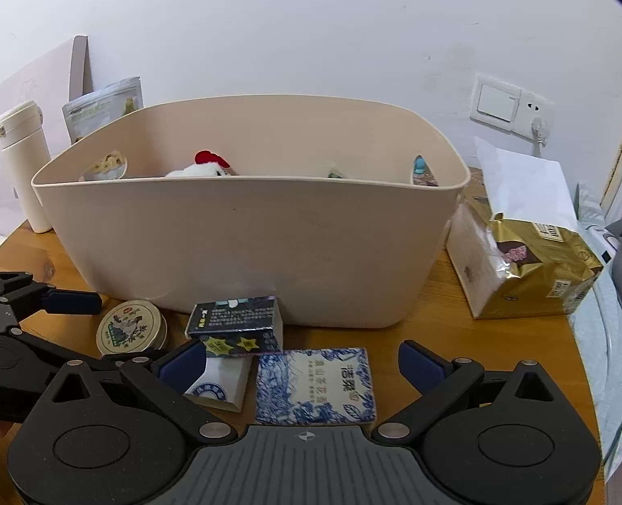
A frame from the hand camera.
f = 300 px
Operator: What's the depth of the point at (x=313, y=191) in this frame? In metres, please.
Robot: 0.121 m
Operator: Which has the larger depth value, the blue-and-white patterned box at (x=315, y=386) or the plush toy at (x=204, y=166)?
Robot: The plush toy
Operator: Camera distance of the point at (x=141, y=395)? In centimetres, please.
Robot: 6.5 cm
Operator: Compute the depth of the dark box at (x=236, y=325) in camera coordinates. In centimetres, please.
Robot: 15.3 cm
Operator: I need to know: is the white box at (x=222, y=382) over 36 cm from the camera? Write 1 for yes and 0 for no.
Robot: 0
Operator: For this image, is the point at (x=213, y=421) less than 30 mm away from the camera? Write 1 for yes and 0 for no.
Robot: 0
